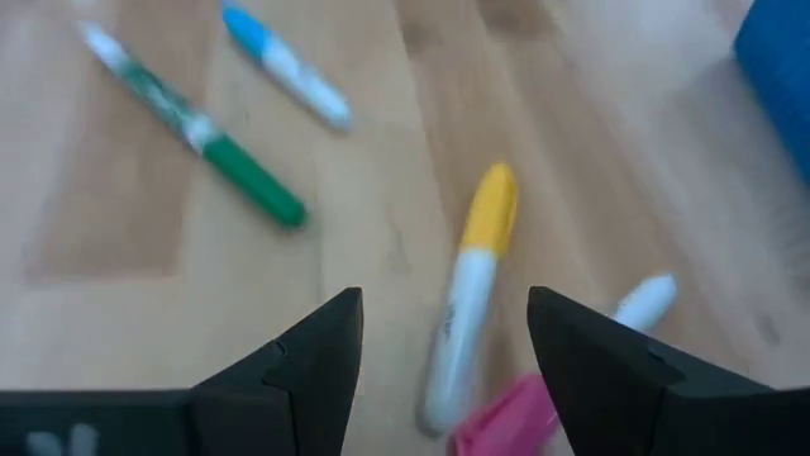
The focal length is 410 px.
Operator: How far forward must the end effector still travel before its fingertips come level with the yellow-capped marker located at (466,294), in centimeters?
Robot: The yellow-capped marker located at (466,294): 1.1 cm.
